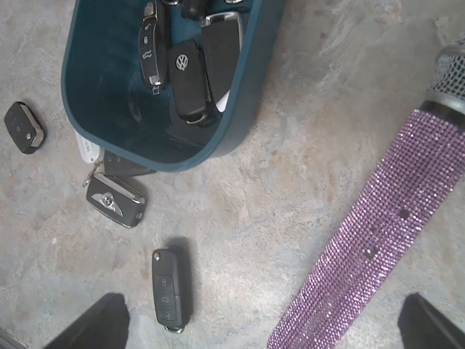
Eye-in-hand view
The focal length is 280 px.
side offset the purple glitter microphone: Right by 7.4 cm
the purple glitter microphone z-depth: 16.3 cm
